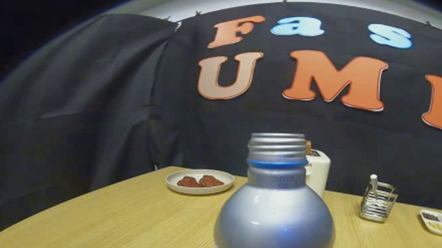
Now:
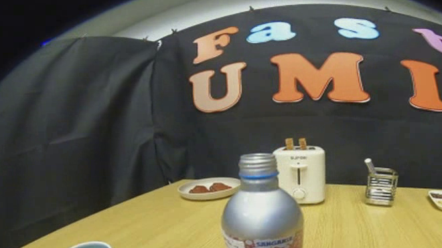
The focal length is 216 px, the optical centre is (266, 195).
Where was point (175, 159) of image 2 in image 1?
[166, 143]
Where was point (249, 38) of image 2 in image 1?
[274, 29]
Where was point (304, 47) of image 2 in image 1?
[329, 46]
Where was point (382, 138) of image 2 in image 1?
[384, 150]
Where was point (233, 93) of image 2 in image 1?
[241, 83]
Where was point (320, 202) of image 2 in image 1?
hidden
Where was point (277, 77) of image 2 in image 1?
[293, 73]
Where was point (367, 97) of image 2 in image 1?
[381, 106]
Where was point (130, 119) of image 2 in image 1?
[127, 96]
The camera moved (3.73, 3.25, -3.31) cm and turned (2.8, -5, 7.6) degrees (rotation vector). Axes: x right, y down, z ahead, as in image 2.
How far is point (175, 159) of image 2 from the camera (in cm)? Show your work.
Match in image 1: (166, 143)
Lens distortion: too large to triangulate
Depth ≈ 100.1 cm
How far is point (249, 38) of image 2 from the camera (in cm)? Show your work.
Match in image 1: (274, 29)
Lens distortion: too large to triangulate
Depth ≈ 71.7 cm
